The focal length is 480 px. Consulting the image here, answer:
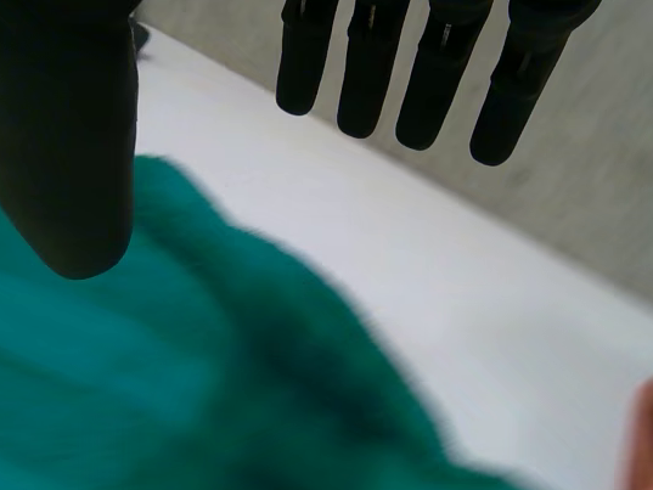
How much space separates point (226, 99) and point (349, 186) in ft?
0.824

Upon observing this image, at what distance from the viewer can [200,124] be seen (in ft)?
1.923

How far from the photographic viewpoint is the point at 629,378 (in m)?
0.473

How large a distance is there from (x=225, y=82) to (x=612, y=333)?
2.104 feet

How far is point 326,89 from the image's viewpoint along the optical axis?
78.4cm

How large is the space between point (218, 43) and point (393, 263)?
0.601m

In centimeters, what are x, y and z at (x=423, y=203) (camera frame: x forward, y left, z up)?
(64.7, -12.9, 5.5)

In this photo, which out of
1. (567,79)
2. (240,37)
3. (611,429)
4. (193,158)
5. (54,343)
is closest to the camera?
(54,343)

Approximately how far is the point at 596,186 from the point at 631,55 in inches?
6.38

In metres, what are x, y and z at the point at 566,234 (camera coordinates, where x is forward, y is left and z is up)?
(0.686, -0.334, 0.015)

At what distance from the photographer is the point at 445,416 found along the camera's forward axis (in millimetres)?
340

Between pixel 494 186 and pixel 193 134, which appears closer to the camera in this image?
pixel 193 134

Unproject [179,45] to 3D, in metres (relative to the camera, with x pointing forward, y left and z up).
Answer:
(0.843, 0.265, 0.359)

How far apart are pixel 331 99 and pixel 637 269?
50.6cm

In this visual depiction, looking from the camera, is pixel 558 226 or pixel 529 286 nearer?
pixel 529 286

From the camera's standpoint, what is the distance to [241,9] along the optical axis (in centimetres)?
81.6

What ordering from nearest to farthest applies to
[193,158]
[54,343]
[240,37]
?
[54,343] < [193,158] < [240,37]

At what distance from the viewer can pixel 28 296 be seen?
24.7 cm

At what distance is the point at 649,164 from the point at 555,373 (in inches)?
13.63

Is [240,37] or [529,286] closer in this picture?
[529,286]

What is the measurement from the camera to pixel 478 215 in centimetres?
69.1

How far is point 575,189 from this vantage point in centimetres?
66.1

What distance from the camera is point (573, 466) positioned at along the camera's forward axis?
13.53 inches
